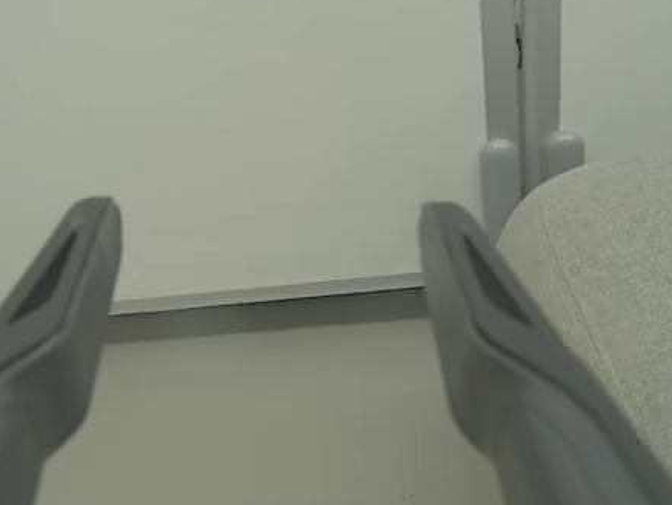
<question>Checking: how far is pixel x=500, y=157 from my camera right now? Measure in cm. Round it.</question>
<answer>81</answer>
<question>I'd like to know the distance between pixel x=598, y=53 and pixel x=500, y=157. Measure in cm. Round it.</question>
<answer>14</answer>
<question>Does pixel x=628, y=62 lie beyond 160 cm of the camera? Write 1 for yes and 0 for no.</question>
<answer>0</answer>
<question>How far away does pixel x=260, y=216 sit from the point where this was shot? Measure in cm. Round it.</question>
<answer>86</answer>
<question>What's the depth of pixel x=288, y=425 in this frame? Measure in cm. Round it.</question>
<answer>84</answer>
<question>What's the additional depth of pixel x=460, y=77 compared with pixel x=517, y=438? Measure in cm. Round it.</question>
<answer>70</answer>
